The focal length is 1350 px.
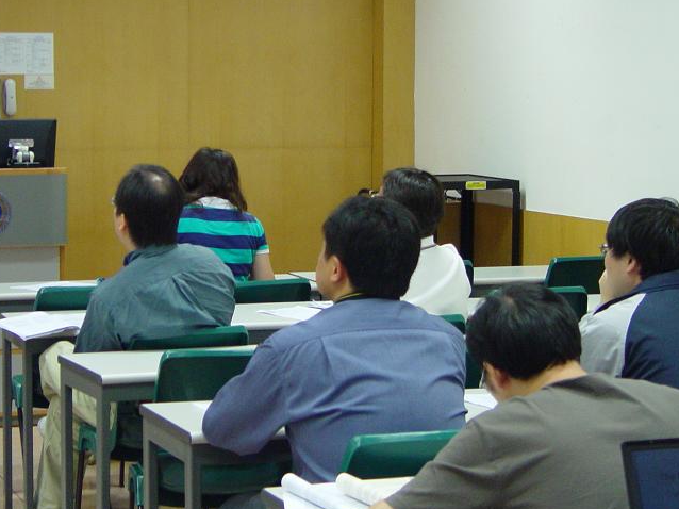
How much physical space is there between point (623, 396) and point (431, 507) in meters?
0.39

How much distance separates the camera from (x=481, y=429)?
223 cm

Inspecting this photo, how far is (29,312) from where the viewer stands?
5.11 meters

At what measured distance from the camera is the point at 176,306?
412cm

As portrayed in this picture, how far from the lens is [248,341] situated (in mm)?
4418

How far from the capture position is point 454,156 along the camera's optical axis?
860cm

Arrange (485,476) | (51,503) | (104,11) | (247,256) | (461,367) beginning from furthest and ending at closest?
(104,11) → (247,256) → (51,503) → (461,367) → (485,476)

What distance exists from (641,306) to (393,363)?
0.84 meters

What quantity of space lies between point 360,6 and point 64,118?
217 centimetres

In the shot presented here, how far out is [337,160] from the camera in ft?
30.1

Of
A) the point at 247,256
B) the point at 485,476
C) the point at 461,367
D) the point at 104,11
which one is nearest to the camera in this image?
the point at 485,476

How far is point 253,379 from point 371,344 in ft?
0.87

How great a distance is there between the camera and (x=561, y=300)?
2509 millimetres

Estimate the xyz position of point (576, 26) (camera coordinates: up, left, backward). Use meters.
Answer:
(1.23, -1.27, -7.31)

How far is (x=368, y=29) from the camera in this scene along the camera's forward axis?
9.20 meters

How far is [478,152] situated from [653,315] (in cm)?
498

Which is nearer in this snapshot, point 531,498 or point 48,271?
point 531,498

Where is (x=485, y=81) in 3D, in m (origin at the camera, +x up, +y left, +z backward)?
(1.05, -0.89, -8.23)

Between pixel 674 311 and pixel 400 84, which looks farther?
pixel 400 84

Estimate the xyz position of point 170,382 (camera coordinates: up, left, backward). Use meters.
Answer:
(-0.34, 0.45, -3.57)

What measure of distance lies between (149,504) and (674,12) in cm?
412

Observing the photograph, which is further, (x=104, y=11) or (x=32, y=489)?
(x=104, y=11)

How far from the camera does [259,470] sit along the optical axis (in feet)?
11.2
